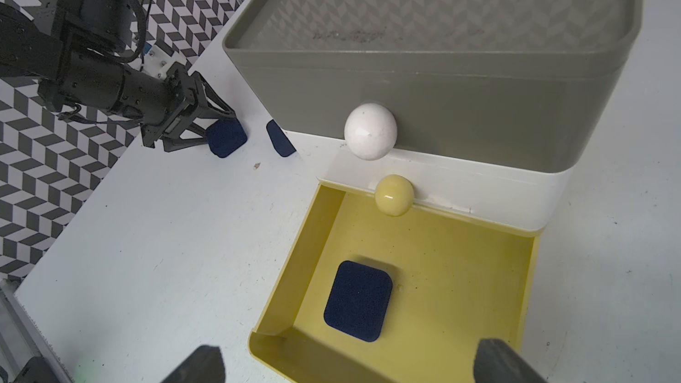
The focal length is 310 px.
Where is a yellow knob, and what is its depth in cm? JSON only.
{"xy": [393, 196], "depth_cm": 21.3}
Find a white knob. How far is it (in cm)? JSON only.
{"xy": [372, 129], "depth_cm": 15.7}
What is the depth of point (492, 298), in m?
0.260
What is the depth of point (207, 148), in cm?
49.4
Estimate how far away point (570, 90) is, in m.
0.113
